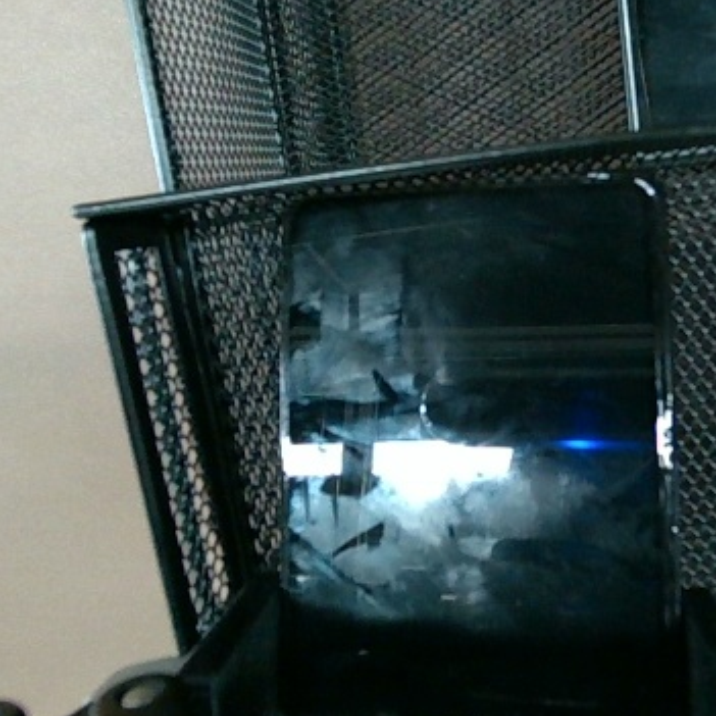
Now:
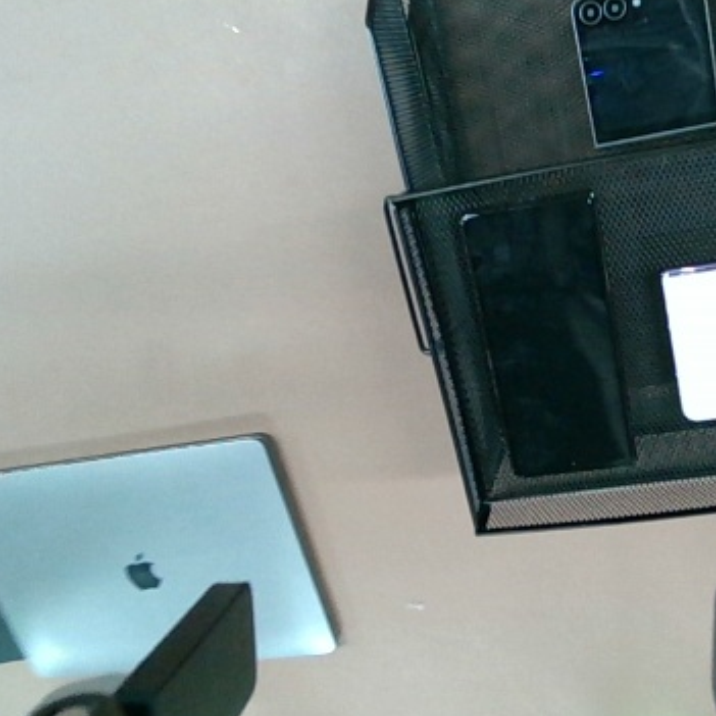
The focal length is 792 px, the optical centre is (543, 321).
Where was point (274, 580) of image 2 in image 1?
out of view
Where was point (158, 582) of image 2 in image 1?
out of view
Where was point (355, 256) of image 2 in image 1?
hidden
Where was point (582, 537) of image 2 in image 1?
out of view
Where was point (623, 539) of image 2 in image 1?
out of view
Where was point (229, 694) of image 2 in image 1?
on the gripper
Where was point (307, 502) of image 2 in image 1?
out of view
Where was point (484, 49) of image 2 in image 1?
out of view
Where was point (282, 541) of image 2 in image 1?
out of view
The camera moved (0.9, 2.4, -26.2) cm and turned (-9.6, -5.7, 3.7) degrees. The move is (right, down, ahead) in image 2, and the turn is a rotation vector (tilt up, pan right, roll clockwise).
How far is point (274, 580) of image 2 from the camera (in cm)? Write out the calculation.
Match in image 1: out of view, so can't triangulate
Depth by eye ≈ 66.8 cm
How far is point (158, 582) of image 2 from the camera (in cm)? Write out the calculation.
Match in image 1: out of view, so can't triangulate
Depth by eye ≈ 68.3 cm
